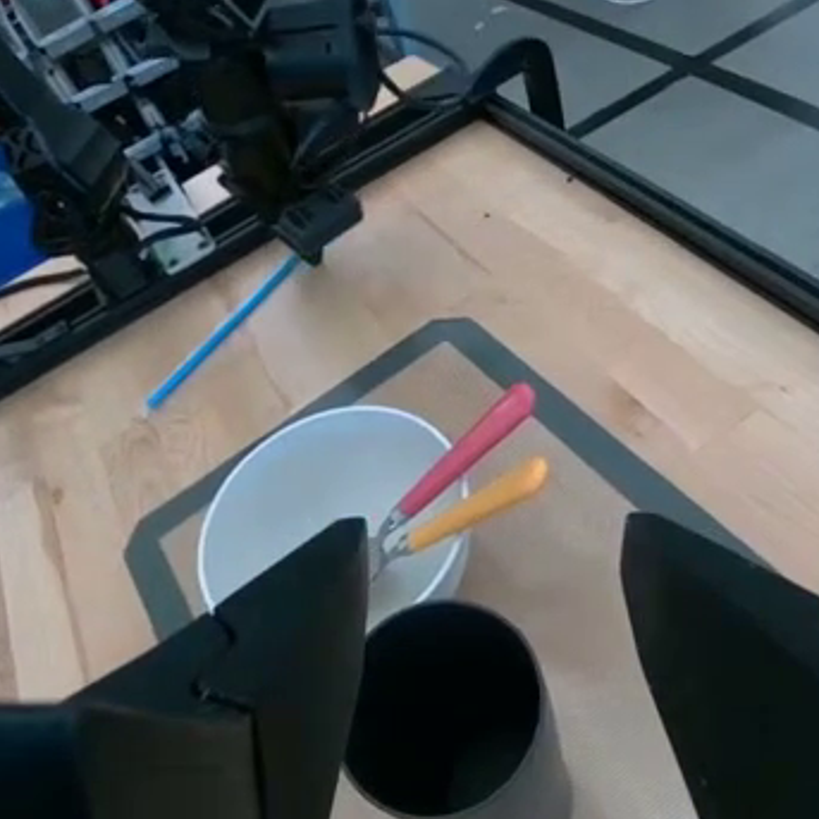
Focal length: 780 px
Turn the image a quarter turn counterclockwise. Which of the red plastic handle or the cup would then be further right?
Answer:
the cup
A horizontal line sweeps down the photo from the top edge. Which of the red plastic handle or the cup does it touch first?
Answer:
the red plastic handle
